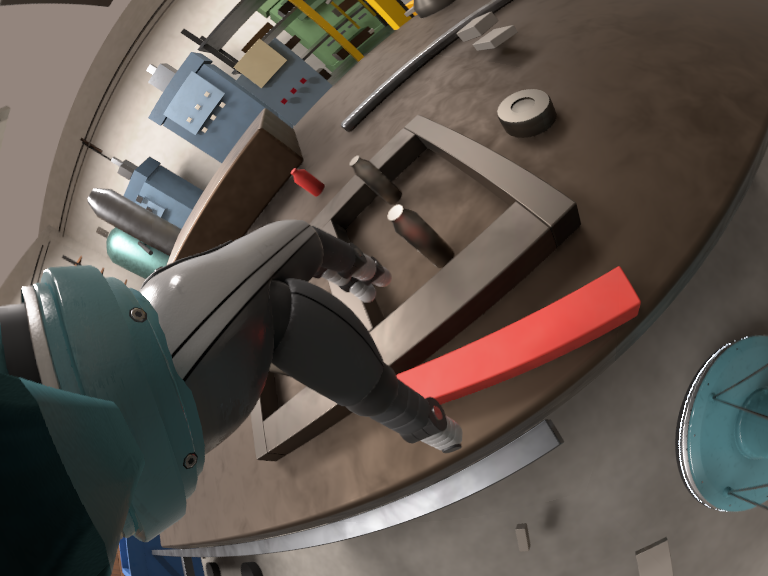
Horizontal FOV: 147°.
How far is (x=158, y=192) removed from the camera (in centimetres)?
468.0

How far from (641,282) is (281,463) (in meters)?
0.488

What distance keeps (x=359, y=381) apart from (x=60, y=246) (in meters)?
10.914

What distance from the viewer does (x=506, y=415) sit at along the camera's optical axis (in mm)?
221

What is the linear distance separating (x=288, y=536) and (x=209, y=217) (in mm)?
902

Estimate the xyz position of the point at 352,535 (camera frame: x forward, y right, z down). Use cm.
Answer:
(34.2, -4.7, 37.3)

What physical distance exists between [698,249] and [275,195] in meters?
0.990

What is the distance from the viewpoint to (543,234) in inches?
8.98

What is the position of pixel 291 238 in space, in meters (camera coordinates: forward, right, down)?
(0.107, -0.035, -0.019)

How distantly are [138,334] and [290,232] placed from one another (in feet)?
0.247

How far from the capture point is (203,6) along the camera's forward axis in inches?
144.59

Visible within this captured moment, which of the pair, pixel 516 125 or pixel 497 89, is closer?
pixel 516 125

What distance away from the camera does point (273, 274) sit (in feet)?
0.283

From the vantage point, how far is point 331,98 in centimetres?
103.4

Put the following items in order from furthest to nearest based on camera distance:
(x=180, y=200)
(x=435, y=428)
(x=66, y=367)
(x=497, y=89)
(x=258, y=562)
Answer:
(x=180, y=200)
(x=258, y=562)
(x=497, y=89)
(x=435, y=428)
(x=66, y=367)

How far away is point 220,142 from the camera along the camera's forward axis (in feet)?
15.992

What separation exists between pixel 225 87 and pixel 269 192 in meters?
5.476

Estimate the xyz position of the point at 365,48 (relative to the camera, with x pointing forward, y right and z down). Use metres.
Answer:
(2.959, -0.236, -3.053)

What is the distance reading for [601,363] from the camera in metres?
0.199

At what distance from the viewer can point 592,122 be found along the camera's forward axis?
261 millimetres

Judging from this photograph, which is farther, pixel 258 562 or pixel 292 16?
pixel 292 16

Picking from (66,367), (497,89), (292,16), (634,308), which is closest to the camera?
(66,367)

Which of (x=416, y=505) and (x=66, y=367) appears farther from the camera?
(x=416, y=505)
